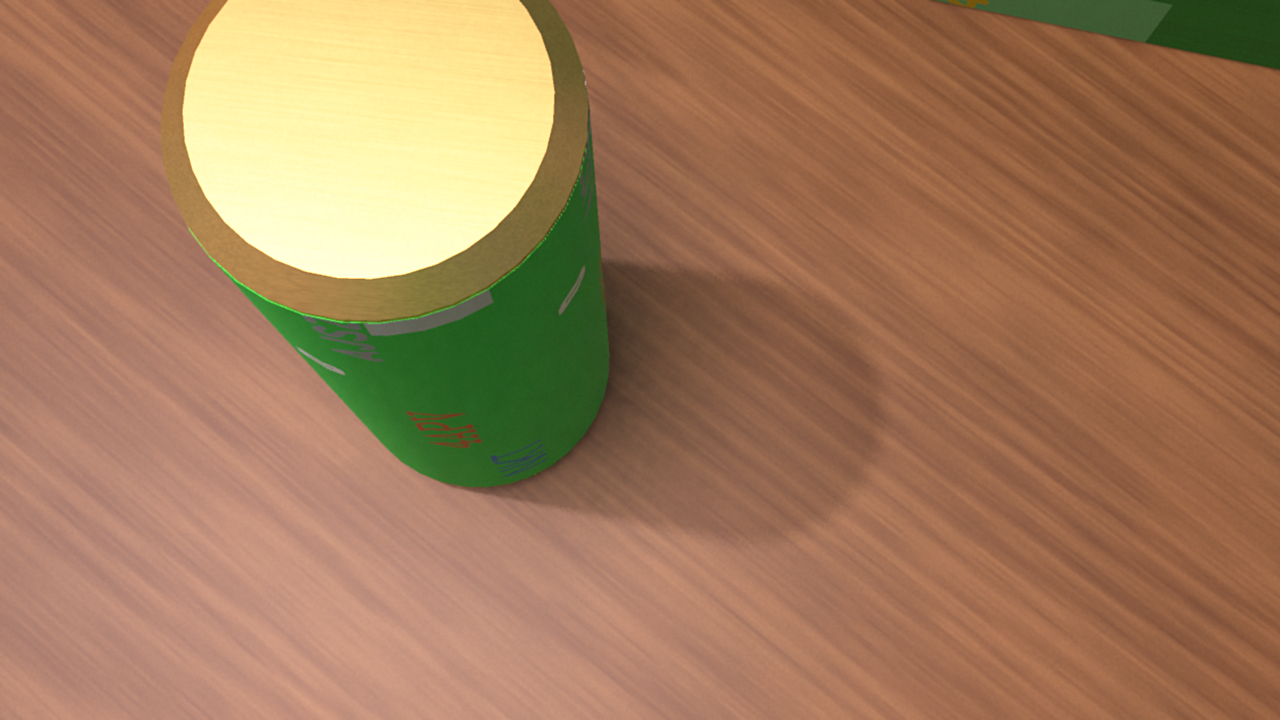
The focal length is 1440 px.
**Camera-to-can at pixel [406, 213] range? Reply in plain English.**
Seen from the camera, the can at pixel [406, 213] lies at a depth of 171 mm.

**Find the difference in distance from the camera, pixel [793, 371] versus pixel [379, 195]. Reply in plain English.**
The offset in depth of pixel [793, 371] relative to pixel [379, 195] is 133 mm.

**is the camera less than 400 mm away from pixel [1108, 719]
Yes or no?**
Yes.

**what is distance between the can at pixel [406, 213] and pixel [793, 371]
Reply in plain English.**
The direct distance between the can at pixel [406, 213] and pixel [793, 371] works out to 148 mm.

